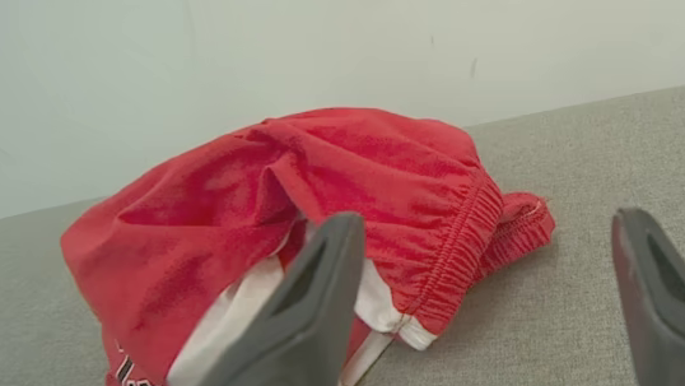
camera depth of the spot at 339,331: 9.5 cm
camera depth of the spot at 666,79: 55.5 cm
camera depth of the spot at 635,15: 54.1 cm
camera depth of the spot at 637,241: 9.1 cm
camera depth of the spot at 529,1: 57.1 cm
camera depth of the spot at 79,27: 74.2 cm
